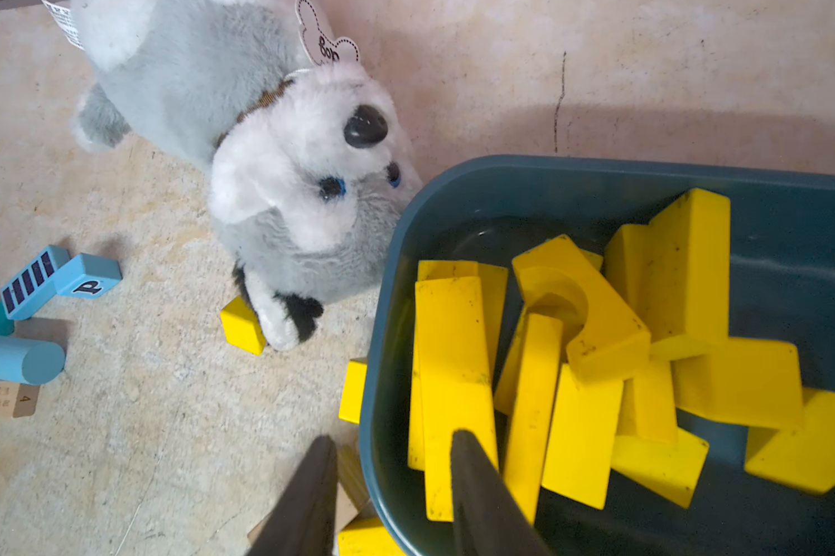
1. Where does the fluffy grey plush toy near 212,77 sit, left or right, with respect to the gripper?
left
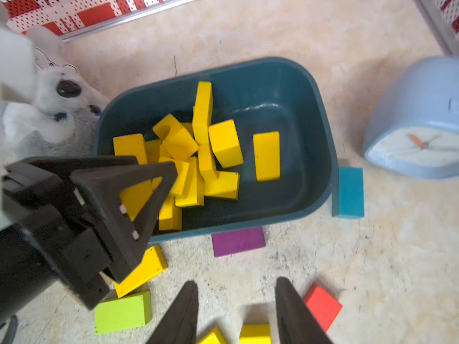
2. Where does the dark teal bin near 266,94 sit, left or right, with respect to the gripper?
right
